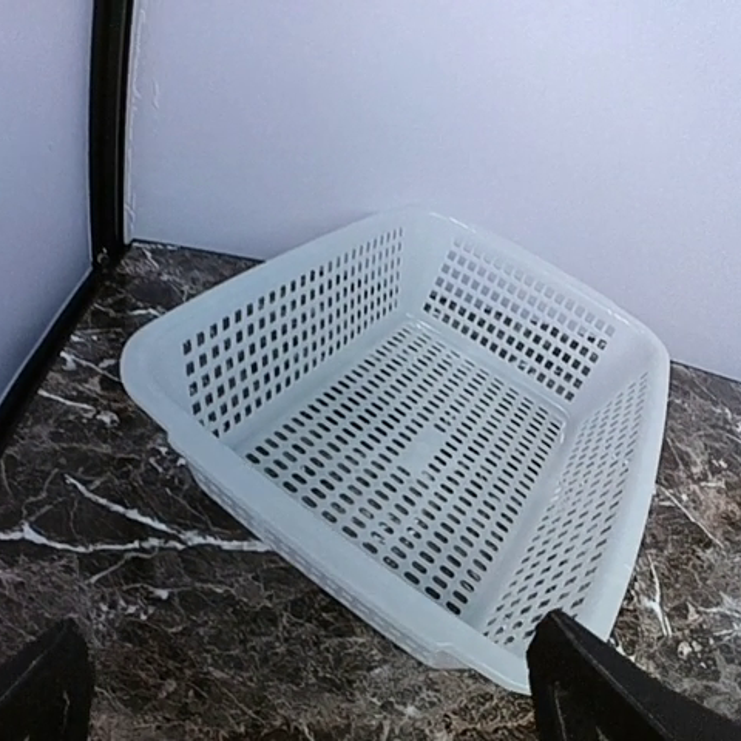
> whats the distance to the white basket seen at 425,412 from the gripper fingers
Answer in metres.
0.326
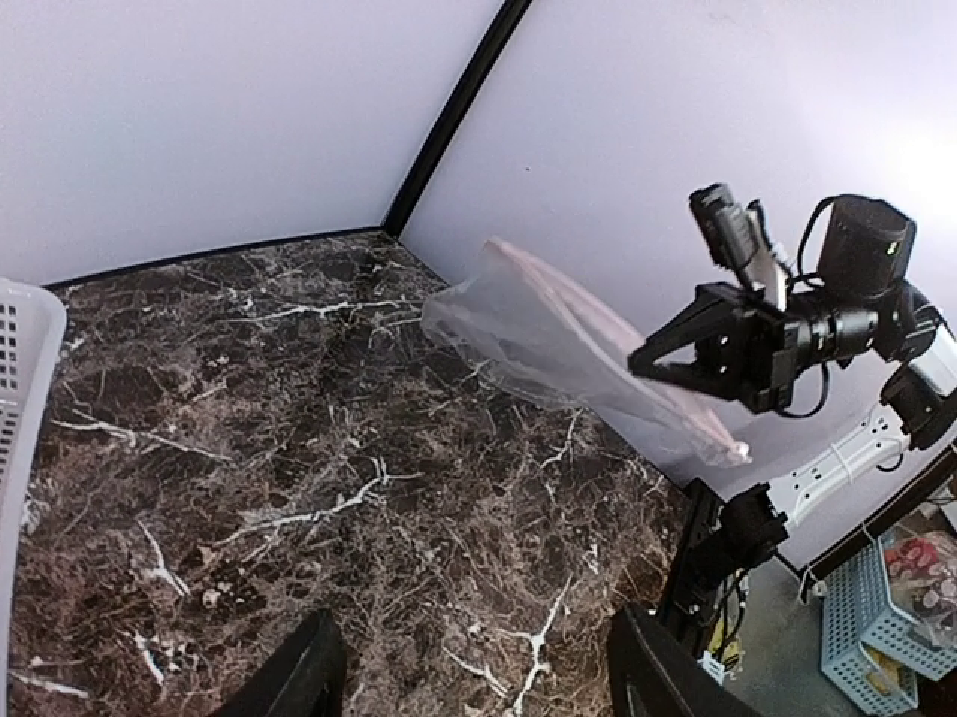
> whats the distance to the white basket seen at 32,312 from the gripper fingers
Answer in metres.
0.394
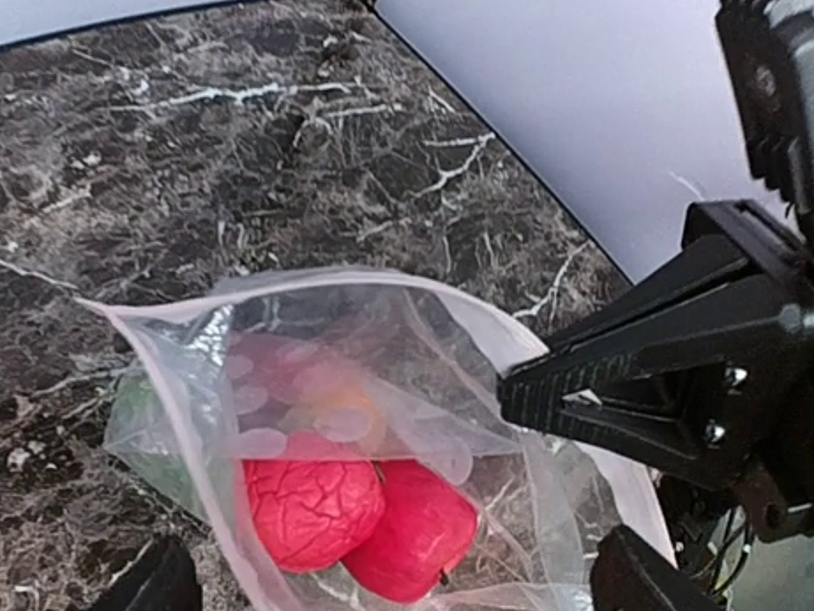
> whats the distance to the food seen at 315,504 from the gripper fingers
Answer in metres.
0.156
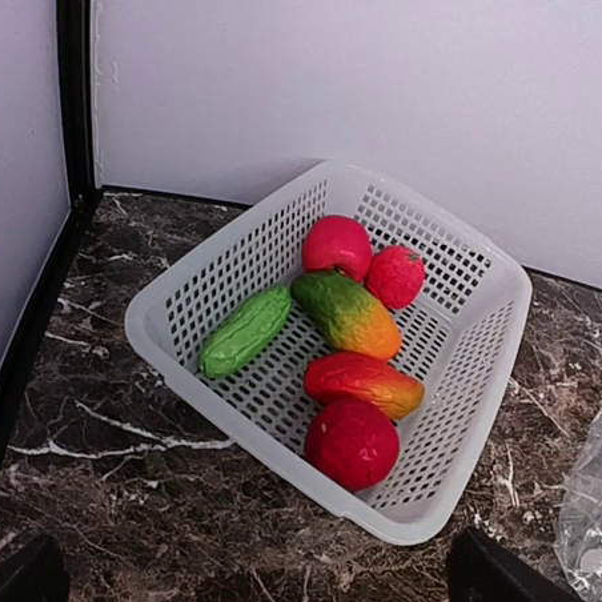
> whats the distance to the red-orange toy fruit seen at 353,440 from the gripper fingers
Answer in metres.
0.241
